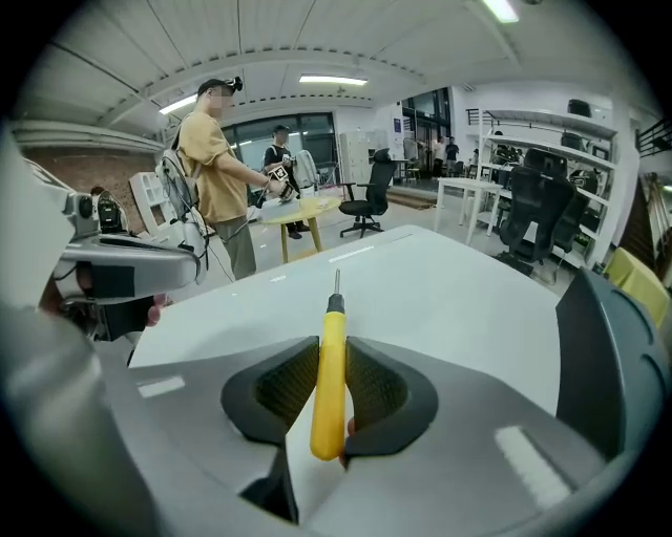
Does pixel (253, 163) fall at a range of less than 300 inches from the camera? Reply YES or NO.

YES.

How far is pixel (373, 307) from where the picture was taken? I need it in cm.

Approx. 17.7 centimetres.

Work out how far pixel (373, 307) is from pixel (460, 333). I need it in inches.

Approx. 3.9 inches.

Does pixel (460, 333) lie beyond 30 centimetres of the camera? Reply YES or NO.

NO.

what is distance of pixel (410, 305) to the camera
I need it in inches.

Approx. 6.7 inches.

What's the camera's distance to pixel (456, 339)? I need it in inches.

Approx. 4.9 inches.

